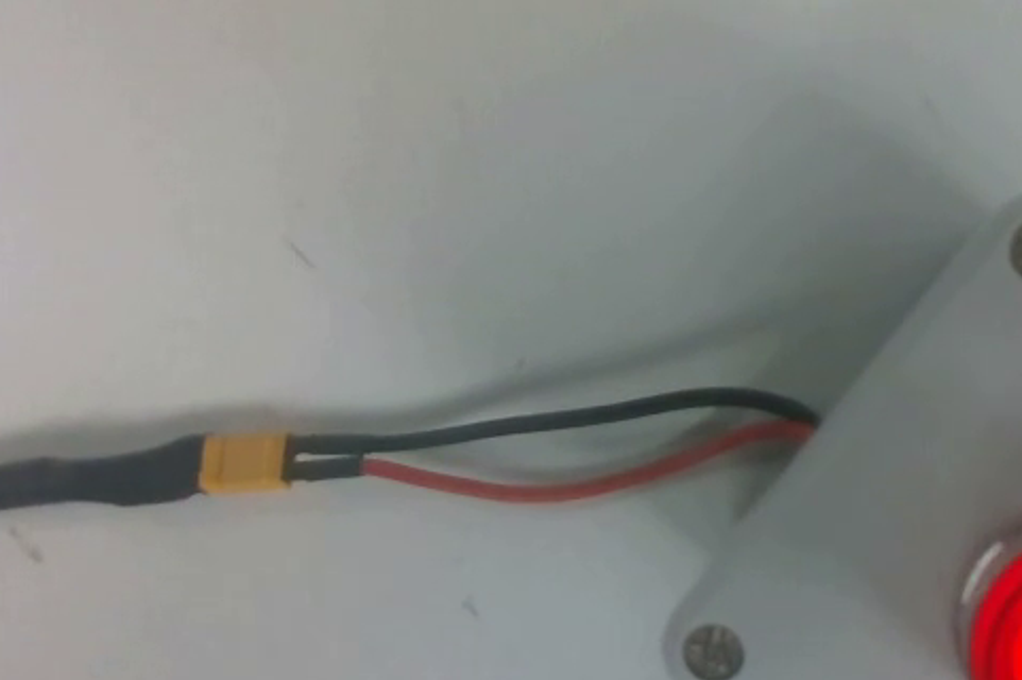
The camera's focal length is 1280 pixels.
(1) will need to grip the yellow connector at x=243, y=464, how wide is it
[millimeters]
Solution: 11mm
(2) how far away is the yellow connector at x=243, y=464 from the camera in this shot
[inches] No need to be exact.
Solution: 9in
